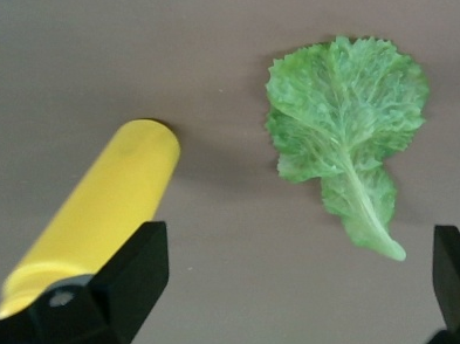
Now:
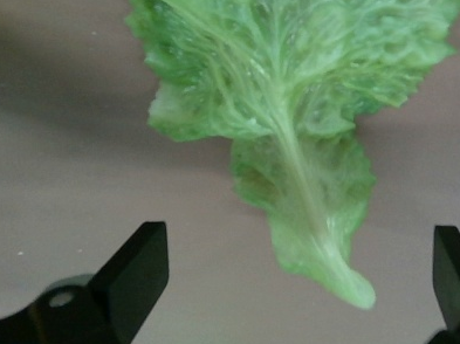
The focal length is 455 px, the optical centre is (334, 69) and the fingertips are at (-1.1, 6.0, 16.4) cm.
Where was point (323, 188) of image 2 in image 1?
[371, 198]
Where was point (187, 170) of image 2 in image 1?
[293, 200]
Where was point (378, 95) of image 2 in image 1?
[392, 146]
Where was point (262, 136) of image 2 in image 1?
[338, 174]
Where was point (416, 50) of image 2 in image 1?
[407, 123]
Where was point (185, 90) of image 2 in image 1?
[293, 156]
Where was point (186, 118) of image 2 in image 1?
[297, 170]
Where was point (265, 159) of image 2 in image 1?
[340, 186]
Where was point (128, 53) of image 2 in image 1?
[262, 141]
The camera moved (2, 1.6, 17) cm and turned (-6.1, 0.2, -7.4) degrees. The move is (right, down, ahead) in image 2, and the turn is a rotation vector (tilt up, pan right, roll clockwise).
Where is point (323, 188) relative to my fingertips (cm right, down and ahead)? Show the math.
Match in image 1: (371, 198)
Lens distortion: small
With the camera's turn undone = (371, 198) rotated by (6.1, -0.2, 7.4) degrees = (355, 151)
Parallax in y = 151 - 188 = -37 px
Pixels from centre = 151 - 69 = 82 px
Depth = (focal length · move down - pixels from centre · move ahead) / parallax = (455 · 1.6 - 82 · 17) / (-37) = (728 - 1394) / (-37) = -666 / (-37) = 18.0 cm
Right of the camera = (x - centre x) · depth / focal length = (323 - 334) · 18.0 / 455 = -0.4 cm
Down from the camera = (y - centre y) · depth / focal length = (188 - 69) · 18.0 / 455 = 4.7 cm
Offset = (right, down, depth) - fingertips = (-0.4, 4.7, 18.0) - (-1.1, 6.0, 16.4) = (0.7, -1.3, 1.6) cm
Between the fingers? no
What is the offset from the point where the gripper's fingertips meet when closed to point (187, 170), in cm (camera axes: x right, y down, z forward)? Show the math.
Match in image 1: (293, 200)
Lens distortion: small
With the camera's turn undone = (293, 200) rotated by (6.1, -0.2, 7.4) degrees = (279, 143)
Parallax in x = 279 - 187 = 92 px
Pixels from centre = 279 - 334 = -55 px
Depth = (focal length · move right - pixels from centre · move ahead) / parallax = (455 · 2 - (-55) · 17) / 92 = (910 - (-935)) / 92 = 1845 / 92 = 20.1 cm
Right of the camera = (x - centre x) · depth / focal length = (187 - 334) · 20.1 / 455 = -6.5 cm
Down from the camera = (y - centre y) · depth / focal length = (170 - 69) · 20.1 / 455 = 4.5 cm
Offset = (right, down, depth) - fingertips = (-6.5, 4.5, 20.1) - (-1.1, 6.0, 16.4) = (-5.4, -1.5, 3.7) cm
Between the fingers? no
